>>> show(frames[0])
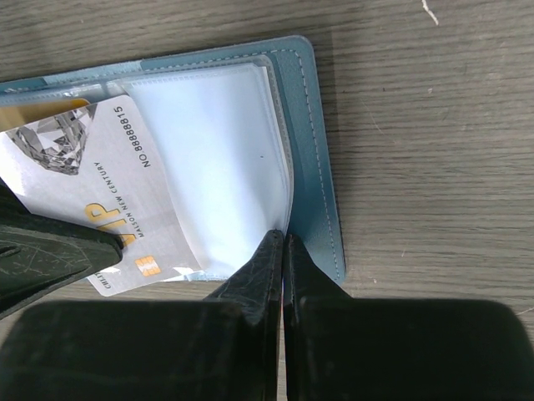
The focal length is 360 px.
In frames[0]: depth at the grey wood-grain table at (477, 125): 4.4 inches
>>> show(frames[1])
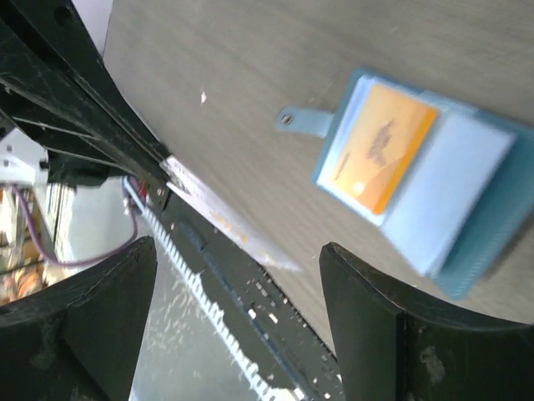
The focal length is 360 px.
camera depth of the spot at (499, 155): 7.6 inches
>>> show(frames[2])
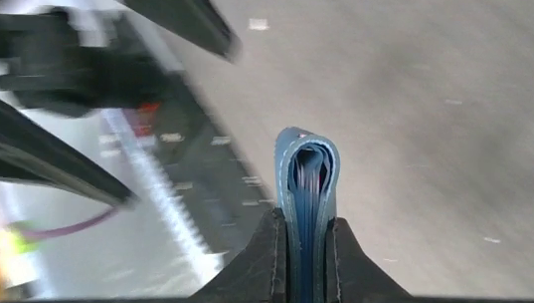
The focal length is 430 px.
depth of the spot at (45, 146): 5.7 inches
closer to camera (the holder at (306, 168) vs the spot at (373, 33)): the holder at (306, 168)
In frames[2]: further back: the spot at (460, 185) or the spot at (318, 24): the spot at (318, 24)
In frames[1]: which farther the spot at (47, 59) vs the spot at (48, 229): the spot at (48, 229)
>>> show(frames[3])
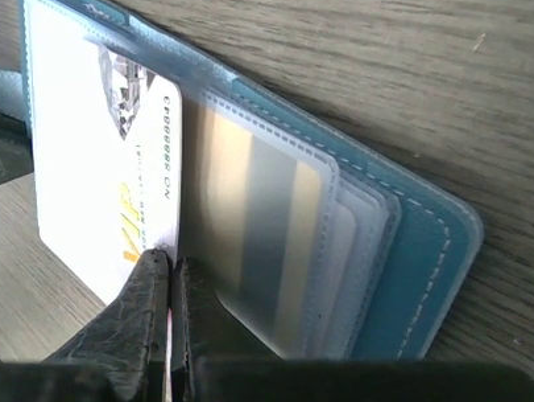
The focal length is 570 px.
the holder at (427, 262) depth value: 4.1 inches
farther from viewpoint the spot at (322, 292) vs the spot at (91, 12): the spot at (91, 12)
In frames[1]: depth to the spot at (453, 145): 8.9 inches
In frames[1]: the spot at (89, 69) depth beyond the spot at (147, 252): 0.9 inches
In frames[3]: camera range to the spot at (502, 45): 3.5 inches
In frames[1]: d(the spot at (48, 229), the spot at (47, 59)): 42.5 inches
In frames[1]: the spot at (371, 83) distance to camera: 10.8 inches
